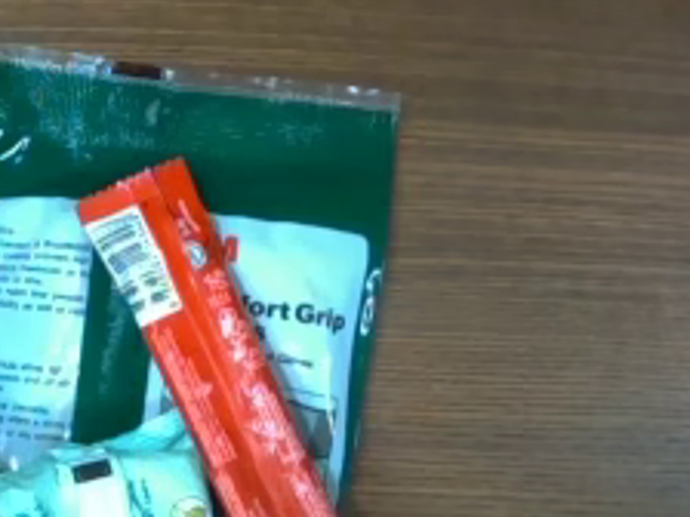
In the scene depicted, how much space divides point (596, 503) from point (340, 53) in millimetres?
159

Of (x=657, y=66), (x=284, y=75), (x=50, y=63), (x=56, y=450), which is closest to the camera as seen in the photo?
(x=56, y=450)

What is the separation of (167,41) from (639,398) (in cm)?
18.3

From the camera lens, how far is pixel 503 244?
1.074 ft

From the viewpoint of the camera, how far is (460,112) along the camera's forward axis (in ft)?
1.081

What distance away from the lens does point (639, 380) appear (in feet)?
1.095

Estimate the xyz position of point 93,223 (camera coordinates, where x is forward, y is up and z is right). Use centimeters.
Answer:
(27.0, 1.0, -6.9)

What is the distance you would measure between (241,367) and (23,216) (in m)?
0.075

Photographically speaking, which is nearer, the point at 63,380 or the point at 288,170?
the point at 63,380

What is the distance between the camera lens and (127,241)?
0.270 meters

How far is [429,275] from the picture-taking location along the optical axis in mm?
319

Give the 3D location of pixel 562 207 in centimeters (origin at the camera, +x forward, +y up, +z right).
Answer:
(33.4, 1.5, 6.5)

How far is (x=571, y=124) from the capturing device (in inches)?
13.35

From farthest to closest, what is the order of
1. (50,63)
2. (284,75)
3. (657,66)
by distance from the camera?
(657,66) > (284,75) > (50,63)

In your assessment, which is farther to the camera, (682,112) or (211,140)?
(682,112)

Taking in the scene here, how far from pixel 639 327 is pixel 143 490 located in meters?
0.167

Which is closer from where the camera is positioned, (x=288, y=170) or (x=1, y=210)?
(x=1, y=210)

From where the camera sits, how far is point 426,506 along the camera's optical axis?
309 mm

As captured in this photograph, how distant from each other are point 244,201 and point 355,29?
0.070 meters

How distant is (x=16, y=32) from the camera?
0.294 m

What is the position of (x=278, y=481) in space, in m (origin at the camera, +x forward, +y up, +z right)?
(0.267, -0.060, -0.018)

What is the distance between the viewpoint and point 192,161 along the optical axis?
29.1cm

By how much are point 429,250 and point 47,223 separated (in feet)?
0.385
